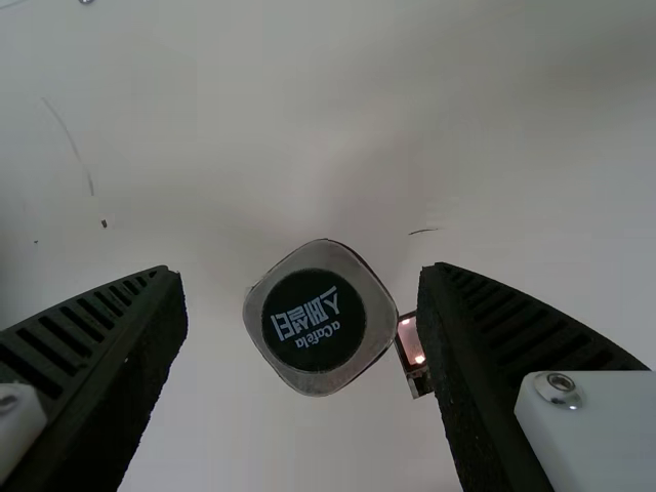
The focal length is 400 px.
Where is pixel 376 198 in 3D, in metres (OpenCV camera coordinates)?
(0.039, -0.033, 0.318)

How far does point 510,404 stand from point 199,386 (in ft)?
0.92

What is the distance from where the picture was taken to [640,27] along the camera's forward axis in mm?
328

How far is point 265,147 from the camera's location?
328mm

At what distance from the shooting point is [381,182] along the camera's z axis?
1.049ft

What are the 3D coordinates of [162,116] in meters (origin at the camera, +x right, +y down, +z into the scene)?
(-0.140, -0.104, 0.335)

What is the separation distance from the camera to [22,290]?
32.0cm

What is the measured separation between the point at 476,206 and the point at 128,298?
274mm

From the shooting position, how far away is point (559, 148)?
0.32 meters

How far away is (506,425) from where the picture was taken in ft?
0.22

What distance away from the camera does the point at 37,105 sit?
13.41 inches

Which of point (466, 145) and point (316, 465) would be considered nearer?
point (316, 465)

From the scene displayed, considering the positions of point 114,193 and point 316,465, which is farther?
point 114,193

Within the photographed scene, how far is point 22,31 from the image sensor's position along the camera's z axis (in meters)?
0.35

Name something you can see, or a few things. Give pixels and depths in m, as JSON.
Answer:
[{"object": "coffee bottle", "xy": [315, 321], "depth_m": 0.144}]

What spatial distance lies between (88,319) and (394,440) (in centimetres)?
26.1

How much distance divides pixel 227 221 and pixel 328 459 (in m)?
0.20

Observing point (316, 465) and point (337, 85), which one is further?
point (337, 85)
